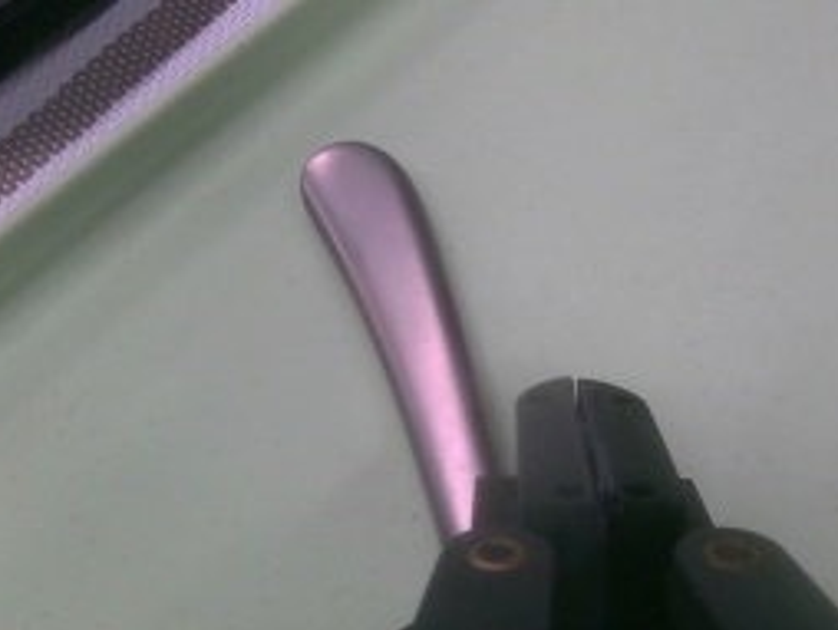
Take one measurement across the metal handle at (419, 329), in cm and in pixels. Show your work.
Actual size ≈ 1.4 cm
Opposite edges: (377, 346), (457, 314)
Size in the image = √((457 - 377)² + (346 - 314)²) = 86 px
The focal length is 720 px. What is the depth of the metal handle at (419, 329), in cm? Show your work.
Distance = focal length × actual size / size in the image = 720 × 1.4 / 86 = 11.7 cm
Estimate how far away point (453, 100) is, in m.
0.14
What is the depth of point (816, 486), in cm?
11.6
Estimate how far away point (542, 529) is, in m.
0.08
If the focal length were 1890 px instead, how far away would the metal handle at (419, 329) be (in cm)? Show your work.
Distance = focal length × actual size / size in the image = 1890 × 1.4 / 86 = 30.8 cm
